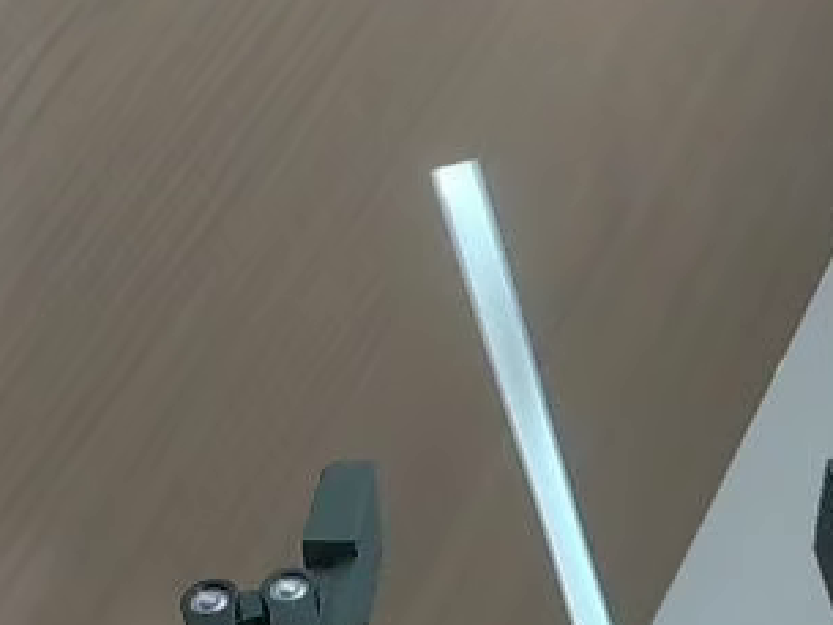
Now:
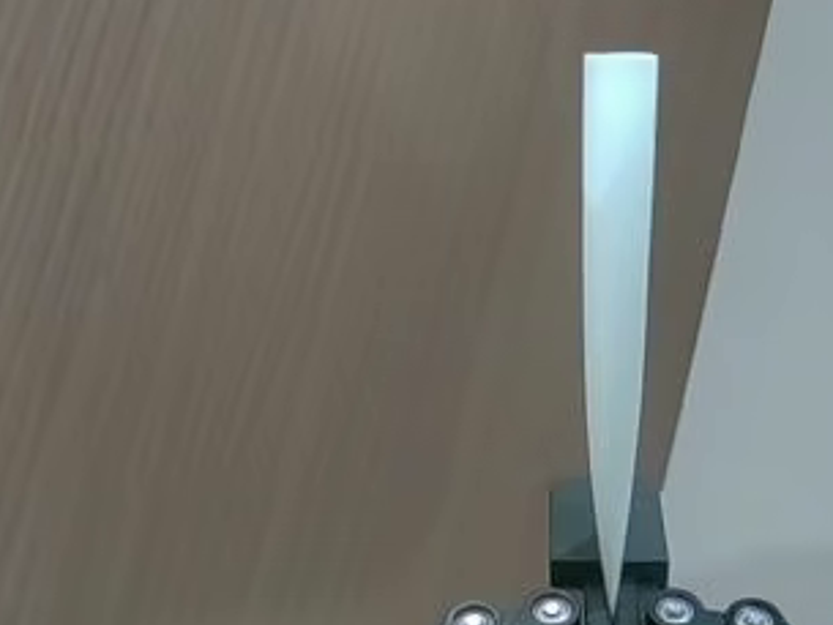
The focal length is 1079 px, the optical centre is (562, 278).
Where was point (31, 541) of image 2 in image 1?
[85, 452]
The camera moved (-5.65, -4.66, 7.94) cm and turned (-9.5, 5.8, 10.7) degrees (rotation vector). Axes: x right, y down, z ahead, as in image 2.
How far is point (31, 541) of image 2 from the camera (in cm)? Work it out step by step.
In image 1: (85, 452)
Lens distortion: small
With the camera's turn undone = (85, 452) rotated by (9.5, -5.8, -10.7) degrees = (-14, 375)
Parallax in y = 375 - 541 = -166 px
Pixels from centre = 375 - 278 = 97 px
Depth = (focal length × move down - pixels from centre × move ahead) / parallax = (1079 × (-4.66) - 97 × 7.94) / (-166) = (-5028.14 - 770.18) / (-166) = -5798.32 / (-166) = 34.9 cm
